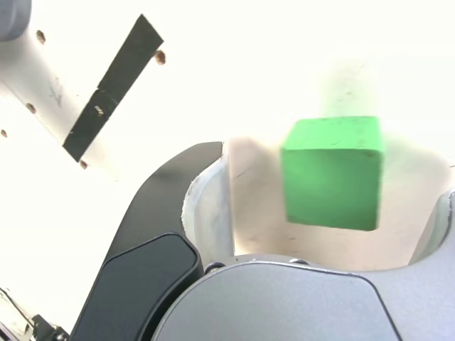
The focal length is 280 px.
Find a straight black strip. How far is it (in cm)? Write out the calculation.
Position in the image: (110, 88)
Edges: (99, 81), (124, 96)
Span in pixels = √((124 - 99)² + (96 - 81)²) = 29 px
Physical span ≈ 2.1 cm
Depth = focal length · physical span / span in pixels = 280 · 2.1 / 29 = 20.3 cm
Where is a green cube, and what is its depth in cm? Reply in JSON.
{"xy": [333, 171], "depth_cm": 11.6}
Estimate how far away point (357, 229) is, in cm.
12.3
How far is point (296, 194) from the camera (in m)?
0.129
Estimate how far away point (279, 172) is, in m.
0.171
